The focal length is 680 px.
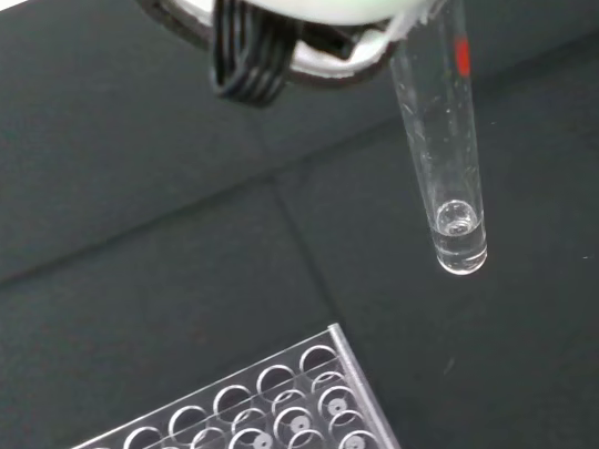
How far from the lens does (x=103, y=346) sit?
1.505 feet

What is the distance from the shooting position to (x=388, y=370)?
411 millimetres

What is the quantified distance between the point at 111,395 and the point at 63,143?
0.790 feet

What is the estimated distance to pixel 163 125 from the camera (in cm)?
57.2

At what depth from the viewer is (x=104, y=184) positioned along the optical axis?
21.44 inches

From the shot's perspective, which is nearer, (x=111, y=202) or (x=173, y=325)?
(x=173, y=325)

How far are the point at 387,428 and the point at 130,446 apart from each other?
0.156 m

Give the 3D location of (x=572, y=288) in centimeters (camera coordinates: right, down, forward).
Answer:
(17.1, 4.0, 42.0)

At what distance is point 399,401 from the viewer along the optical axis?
399mm

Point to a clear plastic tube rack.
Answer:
(254, 427)

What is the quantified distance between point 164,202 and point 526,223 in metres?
0.265

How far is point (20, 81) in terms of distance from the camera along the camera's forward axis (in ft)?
2.095

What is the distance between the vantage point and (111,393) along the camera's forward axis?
1.437ft

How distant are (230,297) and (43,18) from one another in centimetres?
40.0

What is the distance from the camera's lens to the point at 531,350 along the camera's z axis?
0.402 m

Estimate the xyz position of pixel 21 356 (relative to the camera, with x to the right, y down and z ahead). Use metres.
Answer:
(-0.186, 0.089, 0.466)

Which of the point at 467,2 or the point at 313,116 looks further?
the point at 467,2

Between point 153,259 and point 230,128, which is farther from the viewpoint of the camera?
point 230,128
